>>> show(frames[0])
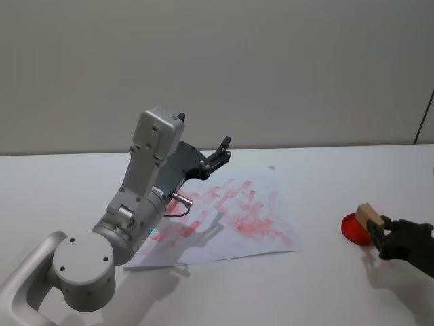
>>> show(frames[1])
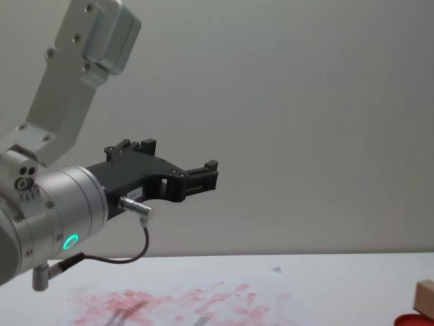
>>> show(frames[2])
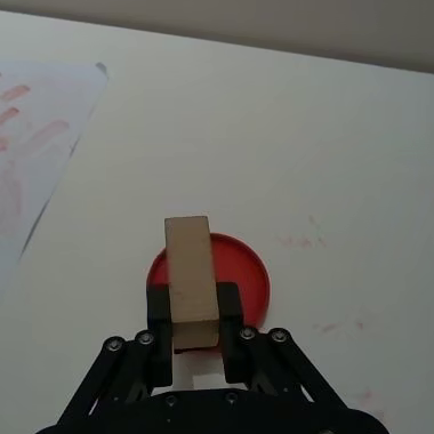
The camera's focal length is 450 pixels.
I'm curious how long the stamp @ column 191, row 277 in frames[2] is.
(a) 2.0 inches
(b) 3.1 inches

a

